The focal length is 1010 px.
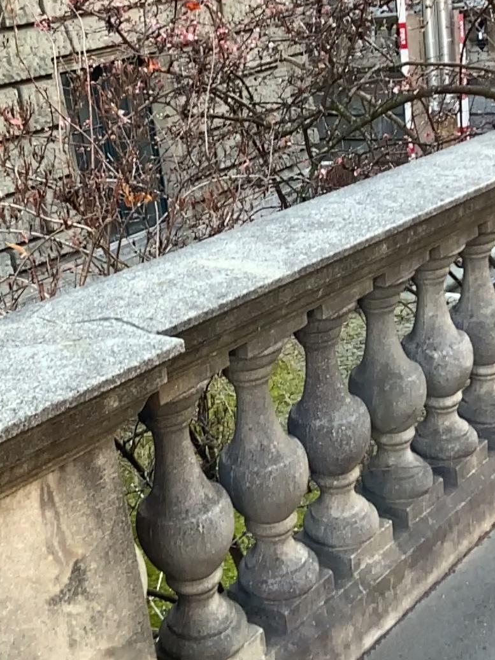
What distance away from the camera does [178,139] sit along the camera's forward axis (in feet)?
8.44

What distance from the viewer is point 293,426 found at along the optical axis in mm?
2353

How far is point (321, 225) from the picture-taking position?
2.20 m

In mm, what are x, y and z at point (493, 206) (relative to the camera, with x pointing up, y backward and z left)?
(327, -2655, -651)

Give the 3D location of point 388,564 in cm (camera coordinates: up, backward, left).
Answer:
(-59, -259, -35)

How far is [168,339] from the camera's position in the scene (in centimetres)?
165

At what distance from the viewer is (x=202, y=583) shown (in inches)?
83.3

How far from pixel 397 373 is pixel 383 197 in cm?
44

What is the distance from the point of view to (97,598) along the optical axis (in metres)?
1.71

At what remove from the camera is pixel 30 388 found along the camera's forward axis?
149 cm

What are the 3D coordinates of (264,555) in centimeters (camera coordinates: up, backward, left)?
(-51, -234, -4)

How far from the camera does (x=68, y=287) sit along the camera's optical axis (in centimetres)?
202

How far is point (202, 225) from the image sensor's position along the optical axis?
103 inches
